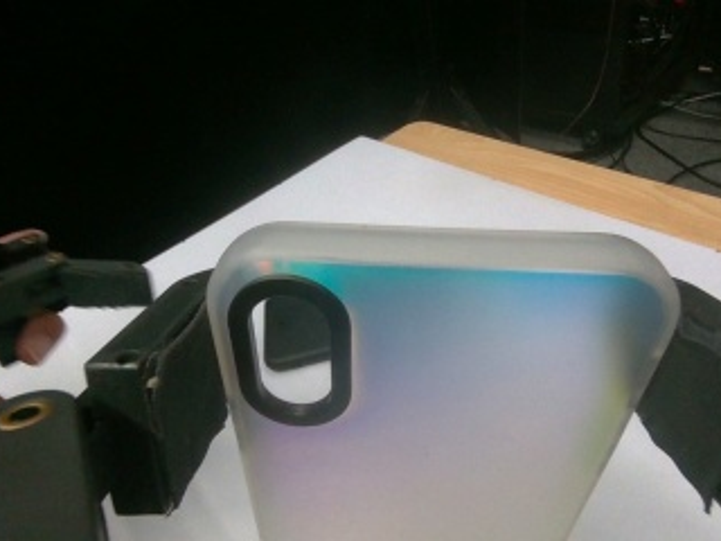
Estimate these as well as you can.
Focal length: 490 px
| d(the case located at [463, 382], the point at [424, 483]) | 2.4cm. |
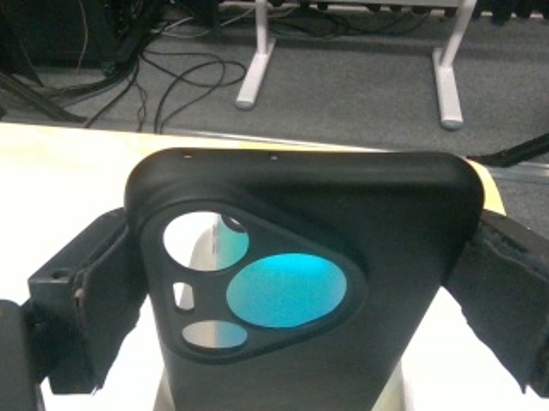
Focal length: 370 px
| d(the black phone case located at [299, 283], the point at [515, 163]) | 130.9cm. |
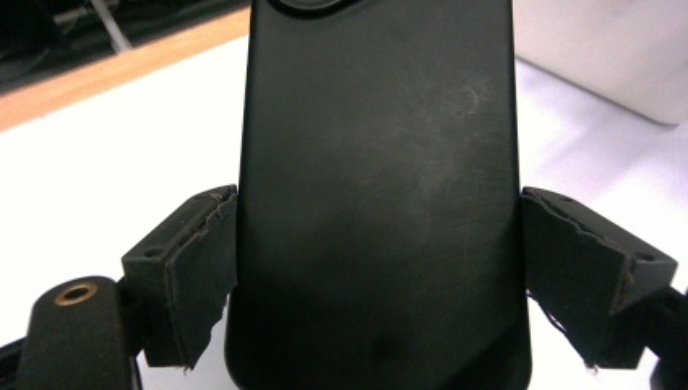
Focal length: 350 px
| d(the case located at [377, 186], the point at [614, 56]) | 29.5cm. |
